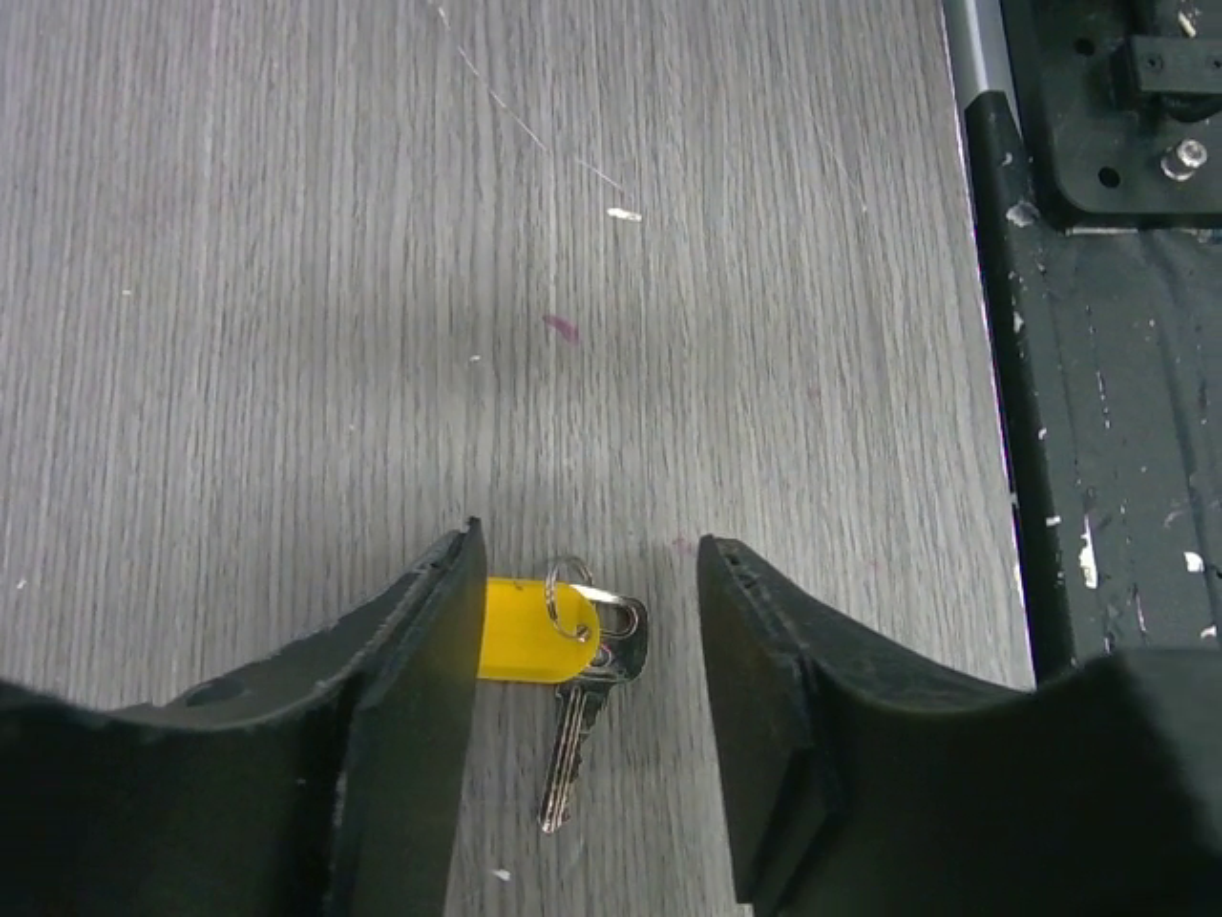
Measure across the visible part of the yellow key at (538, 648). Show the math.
Actual span ≈ 2.0 cm
Opposite edges: (536, 683), (544, 590)
Span in the image = √((544 - 536)² + (683 - 590)²) = 93 px
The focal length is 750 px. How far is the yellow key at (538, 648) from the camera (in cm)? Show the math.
Distance = focal length · actual span / span in the image = 750 · 2.0 / 93 = 16.1 cm
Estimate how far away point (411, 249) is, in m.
0.18
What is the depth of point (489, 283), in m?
0.18
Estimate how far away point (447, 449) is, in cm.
17.6
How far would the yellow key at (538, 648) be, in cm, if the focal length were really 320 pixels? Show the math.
Distance = focal length · actual span / span in the image = 320 · 2.0 / 93 = 6.9 cm
